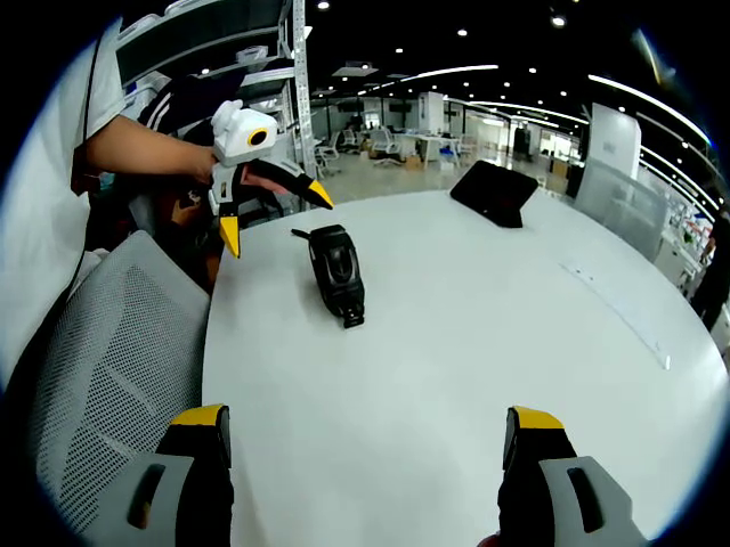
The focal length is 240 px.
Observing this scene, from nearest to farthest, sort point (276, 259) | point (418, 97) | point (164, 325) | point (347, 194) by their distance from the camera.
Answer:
point (164, 325) < point (276, 259) < point (347, 194) < point (418, 97)

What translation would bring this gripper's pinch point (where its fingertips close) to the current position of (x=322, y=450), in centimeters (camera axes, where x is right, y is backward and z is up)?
(-4.1, -3.2, -6.6)

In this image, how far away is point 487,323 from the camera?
0.255m

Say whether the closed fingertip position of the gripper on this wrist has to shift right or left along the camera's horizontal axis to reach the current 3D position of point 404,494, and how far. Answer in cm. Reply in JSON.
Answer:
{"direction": "right", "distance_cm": 2.2}

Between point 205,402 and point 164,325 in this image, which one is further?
point 164,325

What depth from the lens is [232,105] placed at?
196 mm

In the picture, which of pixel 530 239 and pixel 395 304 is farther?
pixel 530 239

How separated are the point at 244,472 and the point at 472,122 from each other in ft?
20.652

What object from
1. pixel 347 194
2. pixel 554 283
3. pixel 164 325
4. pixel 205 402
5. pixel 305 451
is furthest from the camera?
pixel 347 194

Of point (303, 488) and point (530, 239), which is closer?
point (303, 488)

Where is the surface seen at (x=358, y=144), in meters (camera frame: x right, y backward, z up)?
(-0.220, -4.470, 3.080)

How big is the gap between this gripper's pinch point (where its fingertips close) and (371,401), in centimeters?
7.8

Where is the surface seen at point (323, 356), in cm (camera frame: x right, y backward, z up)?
(-4.6, -23.6, -6.9)

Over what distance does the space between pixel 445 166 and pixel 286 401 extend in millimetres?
4492

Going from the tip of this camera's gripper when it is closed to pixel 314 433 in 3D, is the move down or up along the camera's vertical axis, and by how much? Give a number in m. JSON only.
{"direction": "down", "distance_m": 0.058}

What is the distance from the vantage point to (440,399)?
0.191 m

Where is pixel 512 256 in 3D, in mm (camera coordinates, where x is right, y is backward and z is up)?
(245, -358, 55)

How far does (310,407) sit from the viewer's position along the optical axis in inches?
7.53

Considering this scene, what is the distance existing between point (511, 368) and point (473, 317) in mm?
79

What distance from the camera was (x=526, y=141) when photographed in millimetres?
4082

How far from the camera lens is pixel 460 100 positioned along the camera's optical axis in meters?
4.139

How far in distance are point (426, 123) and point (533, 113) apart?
111.59 inches

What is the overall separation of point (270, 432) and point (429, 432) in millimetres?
132

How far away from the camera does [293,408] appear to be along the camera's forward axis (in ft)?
0.620

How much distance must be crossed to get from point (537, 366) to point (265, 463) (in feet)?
0.893

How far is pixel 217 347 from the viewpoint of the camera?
0.245m

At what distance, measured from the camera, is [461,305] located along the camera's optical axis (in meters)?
0.281
